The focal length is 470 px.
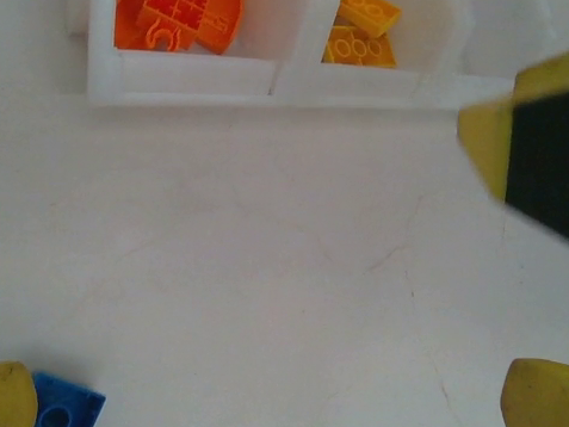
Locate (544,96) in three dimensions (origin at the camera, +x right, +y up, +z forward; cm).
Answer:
(8.0, 3.6, 14.7)

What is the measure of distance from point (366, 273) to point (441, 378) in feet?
0.33

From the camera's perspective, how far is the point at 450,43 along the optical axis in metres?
0.33

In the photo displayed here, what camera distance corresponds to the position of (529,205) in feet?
0.53

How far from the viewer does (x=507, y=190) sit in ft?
0.55

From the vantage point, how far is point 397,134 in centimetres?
37.8

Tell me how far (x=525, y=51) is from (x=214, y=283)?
1.073 feet

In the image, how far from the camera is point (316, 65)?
278mm

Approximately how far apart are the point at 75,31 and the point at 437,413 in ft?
1.12

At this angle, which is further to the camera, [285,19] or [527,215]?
[285,19]

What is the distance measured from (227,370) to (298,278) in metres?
0.07

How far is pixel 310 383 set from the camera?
28.9cm

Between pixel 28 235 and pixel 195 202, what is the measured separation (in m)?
0.09

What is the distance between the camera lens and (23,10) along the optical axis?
0.24m

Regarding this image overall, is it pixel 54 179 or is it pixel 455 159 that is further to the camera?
pixel 455 159

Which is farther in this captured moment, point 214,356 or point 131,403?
point 214,356

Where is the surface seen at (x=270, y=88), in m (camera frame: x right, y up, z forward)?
(-0.009, 0.073, 0.274)

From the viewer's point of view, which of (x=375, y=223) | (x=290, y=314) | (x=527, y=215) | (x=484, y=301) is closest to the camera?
(x=527, y=215)

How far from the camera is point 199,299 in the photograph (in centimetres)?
26.2

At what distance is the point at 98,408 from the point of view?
207mm

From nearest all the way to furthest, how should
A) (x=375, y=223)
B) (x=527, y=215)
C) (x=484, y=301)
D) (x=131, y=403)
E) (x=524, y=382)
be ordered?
(x=524, y=382)
(x=527, y=215)
(x=131, y=403)
(x=375, y=223)
(x=484, y=301)

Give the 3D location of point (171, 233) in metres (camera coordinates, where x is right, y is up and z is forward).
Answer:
(-0.064, -0.011, 0.261)

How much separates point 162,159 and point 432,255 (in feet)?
0.72
